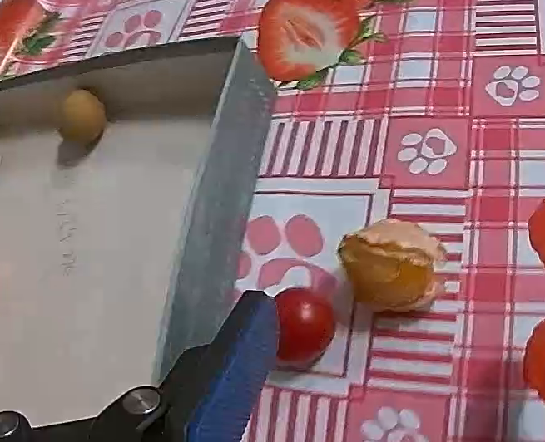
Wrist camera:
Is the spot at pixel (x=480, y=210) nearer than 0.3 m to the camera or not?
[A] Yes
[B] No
A

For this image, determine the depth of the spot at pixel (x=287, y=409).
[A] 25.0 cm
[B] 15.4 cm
B

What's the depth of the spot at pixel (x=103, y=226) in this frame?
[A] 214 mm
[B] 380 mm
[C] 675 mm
A

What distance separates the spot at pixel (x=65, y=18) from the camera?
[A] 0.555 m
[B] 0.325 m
B

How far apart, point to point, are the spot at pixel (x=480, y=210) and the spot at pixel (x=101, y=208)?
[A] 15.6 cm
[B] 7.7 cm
A

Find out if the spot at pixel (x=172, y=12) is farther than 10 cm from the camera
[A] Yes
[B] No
A

